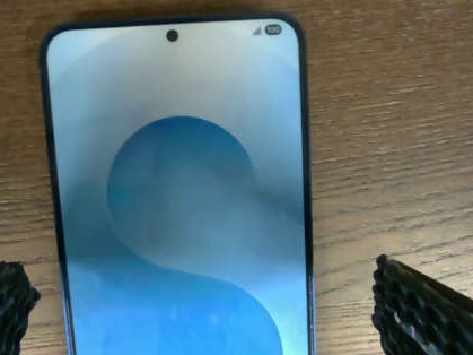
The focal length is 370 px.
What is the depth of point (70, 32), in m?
0.103
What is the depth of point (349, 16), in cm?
11.4
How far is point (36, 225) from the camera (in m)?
0.115
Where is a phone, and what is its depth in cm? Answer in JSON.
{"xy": [174, 93], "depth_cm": 10.5}
